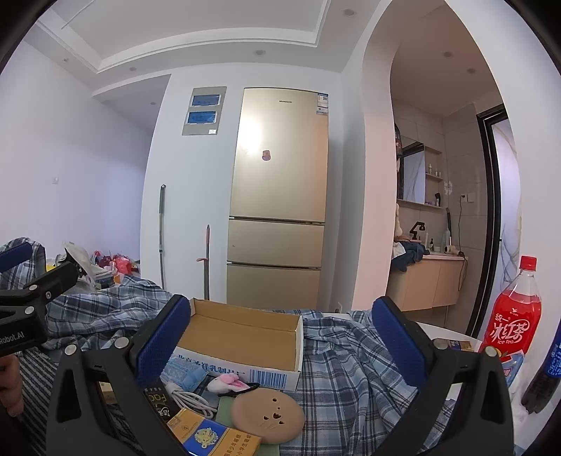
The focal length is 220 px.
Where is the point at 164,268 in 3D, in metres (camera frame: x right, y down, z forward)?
(-0.977, 0.290, 1.642)

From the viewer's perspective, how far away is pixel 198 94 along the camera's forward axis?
1560mm

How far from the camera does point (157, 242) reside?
1626 millimetres

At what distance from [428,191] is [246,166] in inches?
66.30

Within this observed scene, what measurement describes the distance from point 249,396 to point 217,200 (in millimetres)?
1572

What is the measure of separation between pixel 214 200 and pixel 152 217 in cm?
58.5

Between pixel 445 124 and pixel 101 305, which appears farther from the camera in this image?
pixel 445 124

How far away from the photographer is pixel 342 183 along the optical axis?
164.3cm

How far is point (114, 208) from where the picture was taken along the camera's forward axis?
2491mm

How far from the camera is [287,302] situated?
3.818ft

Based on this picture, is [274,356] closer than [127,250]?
Yes

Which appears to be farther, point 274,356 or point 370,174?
point 370,174

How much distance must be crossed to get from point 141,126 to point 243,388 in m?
3.91

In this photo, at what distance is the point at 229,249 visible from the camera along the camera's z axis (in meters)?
1.15

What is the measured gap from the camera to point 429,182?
1.65 meters

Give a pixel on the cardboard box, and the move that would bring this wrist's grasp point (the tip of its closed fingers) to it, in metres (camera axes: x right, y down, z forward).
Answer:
[242, 337], offset (-0.071, 0.158, 0.241)

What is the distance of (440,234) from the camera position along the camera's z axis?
167.4 cm

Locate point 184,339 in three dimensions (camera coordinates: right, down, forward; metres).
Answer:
(-0.172, 0.189, 0.329)
